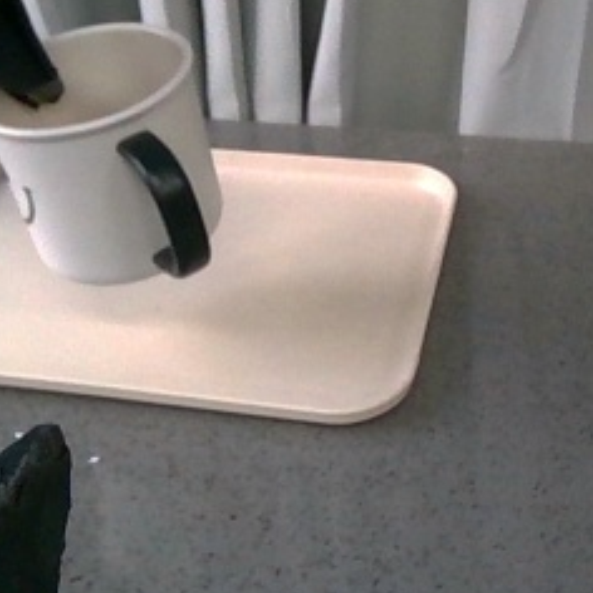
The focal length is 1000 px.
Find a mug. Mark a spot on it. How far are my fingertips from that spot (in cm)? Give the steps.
Where the fingertips would meet: pixel (481, 460), depth ≈ 10.0 cm
Mug: pixel (109, 167), depth ≈ 41.4 cm
Ahead = object depth - fingertip depth = 41.4 - 10.0 = 31.4 cm
Right of the fingertips ≈ -12.9 cm
Down from the fingertips ≈ -5.1 cm
Straight-line distance = √(ahead² + right² + down²) = √(31.4² + (-12.9)² + (-5.1)²) = 34.3 cm
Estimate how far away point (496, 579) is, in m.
0.378
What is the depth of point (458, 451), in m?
0.434
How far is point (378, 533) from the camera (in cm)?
39.6
